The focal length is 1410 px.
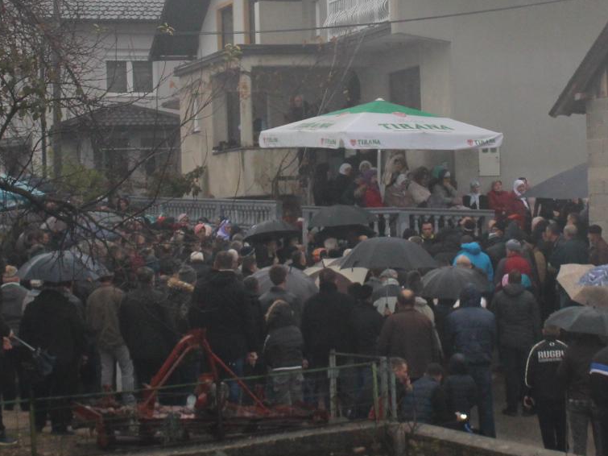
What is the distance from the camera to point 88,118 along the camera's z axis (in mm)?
12298

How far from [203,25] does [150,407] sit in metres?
26.5

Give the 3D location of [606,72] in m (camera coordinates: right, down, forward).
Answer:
(4.62, -2.37, 21.24)

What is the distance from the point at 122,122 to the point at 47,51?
4.61 feet

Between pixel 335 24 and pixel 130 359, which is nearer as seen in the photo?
pixel 130 359

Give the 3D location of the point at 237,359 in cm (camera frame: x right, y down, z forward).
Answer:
(-65, 129, 1397)

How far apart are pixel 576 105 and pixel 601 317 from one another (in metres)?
9.73

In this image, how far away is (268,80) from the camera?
30.3 m

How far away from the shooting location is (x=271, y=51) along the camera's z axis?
98.8 feet

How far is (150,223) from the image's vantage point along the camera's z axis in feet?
42.9

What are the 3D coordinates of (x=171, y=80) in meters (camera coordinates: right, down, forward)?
(-3.10, -3.43, 32.87)

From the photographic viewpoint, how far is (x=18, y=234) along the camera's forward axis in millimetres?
12816

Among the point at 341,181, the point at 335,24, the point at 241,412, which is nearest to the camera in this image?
the point at 241,412

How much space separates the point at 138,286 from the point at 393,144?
27.6 ft

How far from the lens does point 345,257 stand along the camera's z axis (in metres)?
16.8

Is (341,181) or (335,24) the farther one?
(335,24)

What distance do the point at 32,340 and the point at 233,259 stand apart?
2054mm

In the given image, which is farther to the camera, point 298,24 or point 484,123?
point 298,24

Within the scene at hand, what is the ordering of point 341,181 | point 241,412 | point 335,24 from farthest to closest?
point 335,24 > point 341,181 > point 241,412

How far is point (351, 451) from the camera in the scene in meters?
13.6

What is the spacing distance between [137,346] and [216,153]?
1848cm

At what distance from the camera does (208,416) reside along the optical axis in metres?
13.1

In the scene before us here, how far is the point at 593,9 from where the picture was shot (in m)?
29.2
